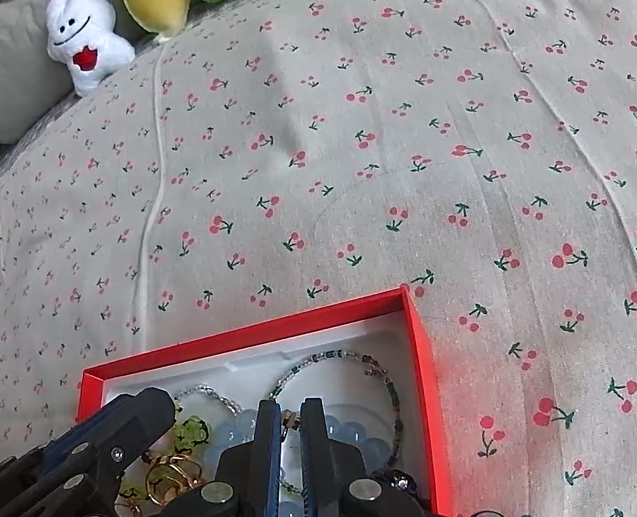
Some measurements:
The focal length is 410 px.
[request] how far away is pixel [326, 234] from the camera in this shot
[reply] Roughly 9.0 inches.
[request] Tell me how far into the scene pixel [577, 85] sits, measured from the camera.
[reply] Roughly 8.7 inches.
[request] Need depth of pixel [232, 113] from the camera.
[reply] Roughly 12.4 inches.
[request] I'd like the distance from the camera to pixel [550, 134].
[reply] Roughly 8.3 inches.
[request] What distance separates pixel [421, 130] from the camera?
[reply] Roughly 9.7 inches.
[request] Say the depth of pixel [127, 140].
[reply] Roughly 14.0 inches.
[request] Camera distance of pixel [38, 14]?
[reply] Roughly 18.9 inches.
